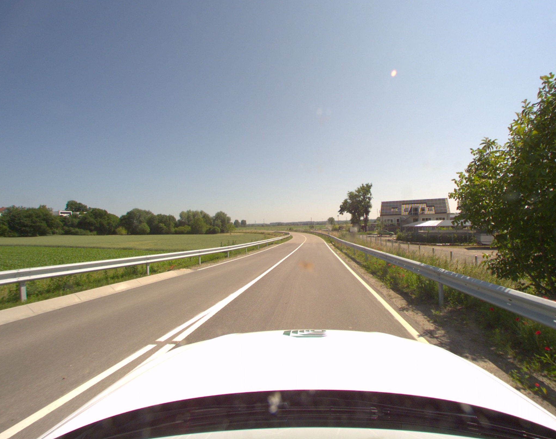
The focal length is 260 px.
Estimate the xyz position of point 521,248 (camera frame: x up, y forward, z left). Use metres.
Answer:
(-0.62, 5.18, -5.25)

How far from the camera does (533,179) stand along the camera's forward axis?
410cm

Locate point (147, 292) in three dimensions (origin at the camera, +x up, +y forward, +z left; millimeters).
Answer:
(-1966, 7409, 3495)

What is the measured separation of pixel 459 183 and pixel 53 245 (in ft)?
306

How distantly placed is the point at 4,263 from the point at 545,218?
4988 centimetres

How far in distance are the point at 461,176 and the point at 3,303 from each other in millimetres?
10872

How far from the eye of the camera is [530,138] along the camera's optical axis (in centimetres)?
445

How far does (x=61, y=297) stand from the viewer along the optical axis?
6.79 meters

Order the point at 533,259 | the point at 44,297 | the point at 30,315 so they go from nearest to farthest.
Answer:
the point at 533,259, the point at 30,315, the point at 44,297

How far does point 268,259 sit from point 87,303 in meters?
9.22

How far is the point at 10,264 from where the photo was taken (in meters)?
34.7

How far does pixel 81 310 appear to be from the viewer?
19.4ft

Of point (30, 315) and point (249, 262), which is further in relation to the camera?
point (249, 262)

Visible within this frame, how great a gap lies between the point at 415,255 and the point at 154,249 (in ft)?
169

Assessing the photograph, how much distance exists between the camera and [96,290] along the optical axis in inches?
301

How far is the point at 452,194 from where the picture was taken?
5.84 m

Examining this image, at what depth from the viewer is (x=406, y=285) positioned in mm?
6843

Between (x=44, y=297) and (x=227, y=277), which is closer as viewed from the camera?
(x=44, y=297)

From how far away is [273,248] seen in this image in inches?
1007

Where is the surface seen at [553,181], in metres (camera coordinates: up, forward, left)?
(0.67, 4.28, -4.91)

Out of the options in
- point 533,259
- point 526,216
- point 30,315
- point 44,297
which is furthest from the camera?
point 44,297

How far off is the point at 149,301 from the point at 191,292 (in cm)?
104

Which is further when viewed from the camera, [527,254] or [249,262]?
[249,262]
